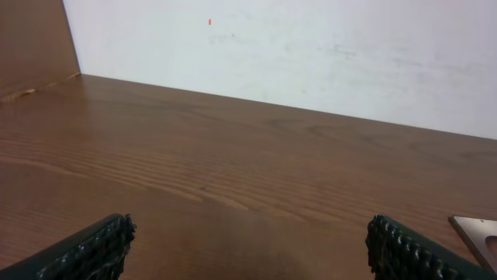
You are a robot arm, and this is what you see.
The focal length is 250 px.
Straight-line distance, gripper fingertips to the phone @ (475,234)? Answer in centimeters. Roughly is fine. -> Straight-line range from the fingertips to the phone @ (475,234): 37 cm.
